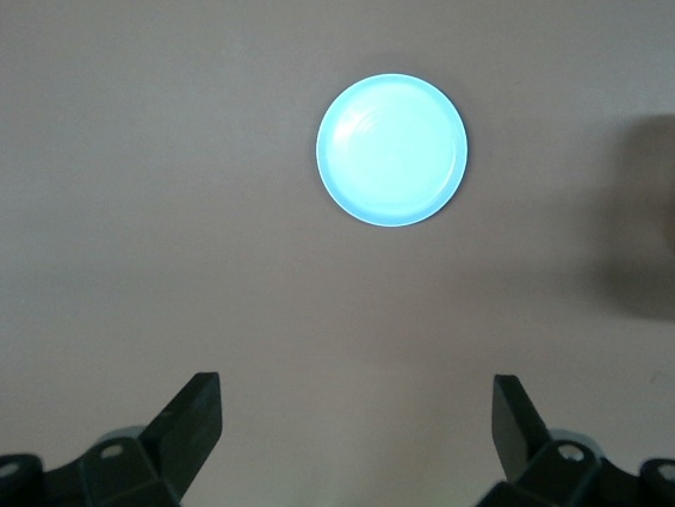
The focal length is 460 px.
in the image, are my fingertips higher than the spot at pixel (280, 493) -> Yes
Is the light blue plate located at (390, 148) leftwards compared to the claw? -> No
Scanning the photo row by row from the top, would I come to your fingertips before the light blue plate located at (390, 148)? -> No
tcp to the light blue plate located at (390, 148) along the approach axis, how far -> 42.7 centimeters
